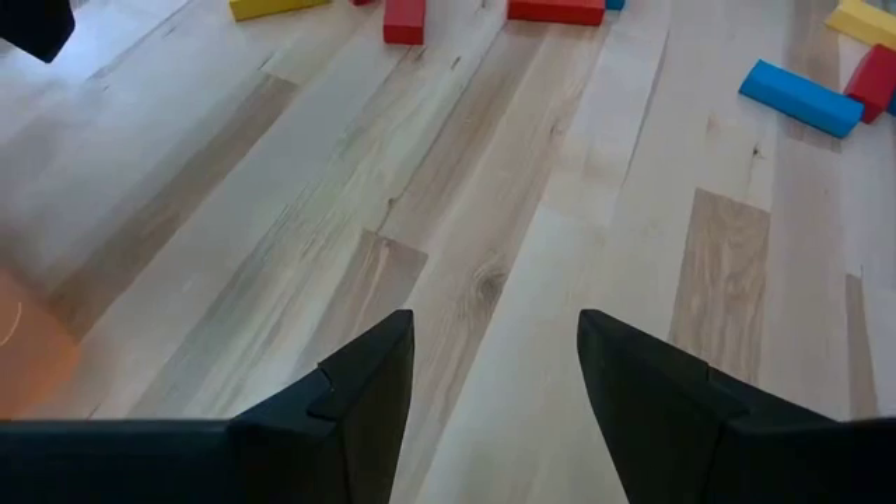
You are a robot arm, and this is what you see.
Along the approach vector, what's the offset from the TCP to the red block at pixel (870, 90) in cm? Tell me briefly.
About 24.2 centimetres, forward only.
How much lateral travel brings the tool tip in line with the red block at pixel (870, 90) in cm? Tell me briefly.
Estimate: 28.3 centimetres to the right.
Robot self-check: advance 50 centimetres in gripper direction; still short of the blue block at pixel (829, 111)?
no
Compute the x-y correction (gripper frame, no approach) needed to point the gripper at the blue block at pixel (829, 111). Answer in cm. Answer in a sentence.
The gripper should go 24.5 centimetres to the right and 4.4 centimetres up.
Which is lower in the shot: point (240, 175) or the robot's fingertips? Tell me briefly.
In the shot, the robot's fingertips appear lower than point (240, 175).
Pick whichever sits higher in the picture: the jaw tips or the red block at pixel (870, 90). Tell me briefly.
In the picture, the red block at pixel (870, 90) appears higher than the jaw tips.
